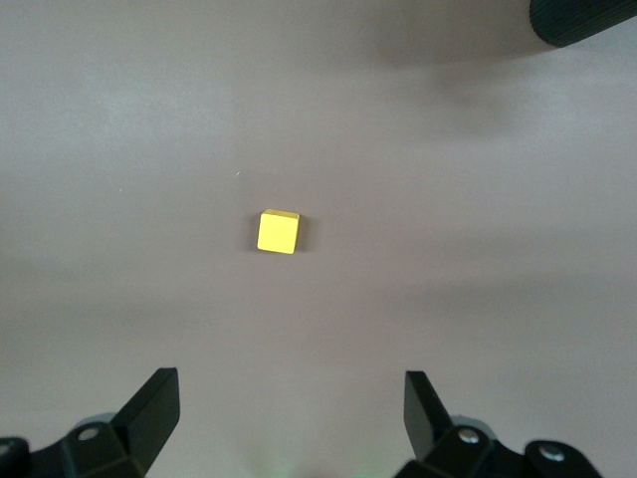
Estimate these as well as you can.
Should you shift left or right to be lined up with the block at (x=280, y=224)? Left.
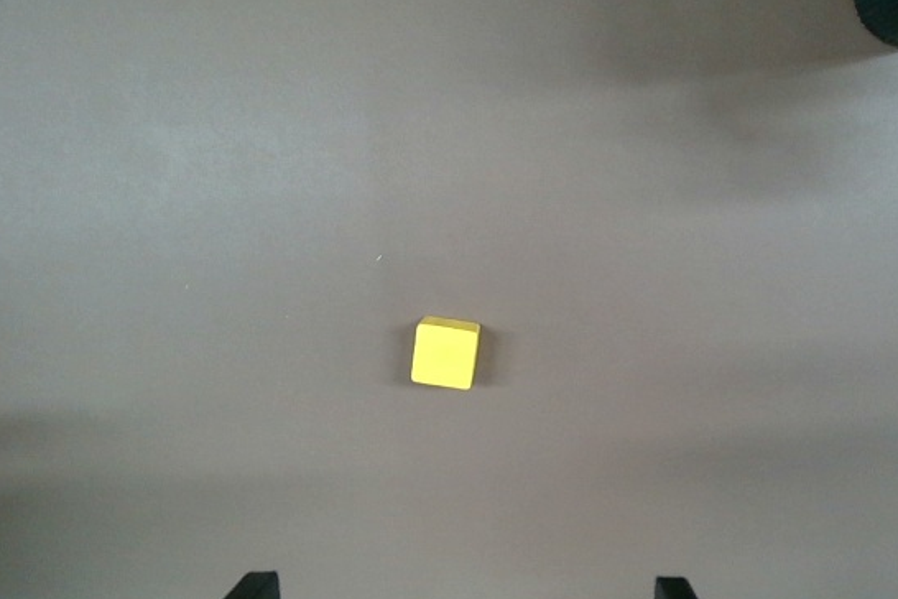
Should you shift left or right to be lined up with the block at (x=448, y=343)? Left.
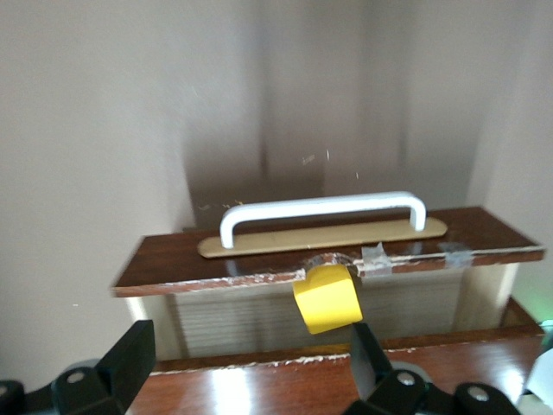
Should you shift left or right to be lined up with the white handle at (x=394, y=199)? Right.
